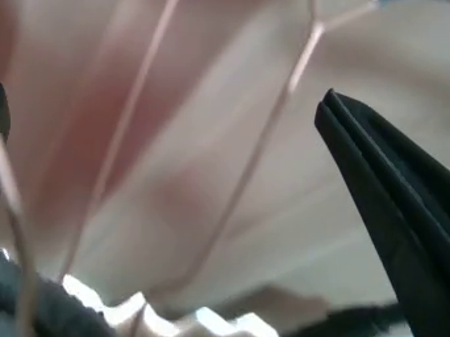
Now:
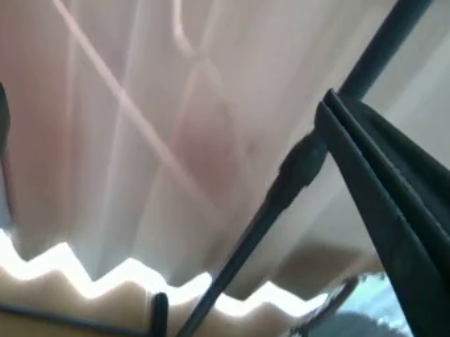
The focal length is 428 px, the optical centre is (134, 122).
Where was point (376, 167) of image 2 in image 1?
on the gripper
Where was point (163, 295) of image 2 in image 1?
[96, 315]
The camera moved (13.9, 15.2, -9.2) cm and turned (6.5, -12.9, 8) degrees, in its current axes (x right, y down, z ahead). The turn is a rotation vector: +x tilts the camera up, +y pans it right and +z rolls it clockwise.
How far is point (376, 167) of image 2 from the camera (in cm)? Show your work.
Same point in image 1: it moves with the camera, so can't triangulate
Depth ≈ 11.3 cm
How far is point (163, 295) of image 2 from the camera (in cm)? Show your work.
Same point in image 1: (96, 315)
Lens distortion: small
Corrected for the turn = (96, 315) rotated by (-6.5, 12.9, -8) degrees = (226, 377)
Shift in y = 377 − 295 = 82 px
Pixels from centre = 377 − 122 = 255 px
Depth = (focal length × move down − pixels from centre × move ahead) / shift = (428 × 15.2 − 255 × (-9.2)) / 82 = (6505.6 − (-2346)) / 82 = 8851.6 / 82 = 107.9 cm
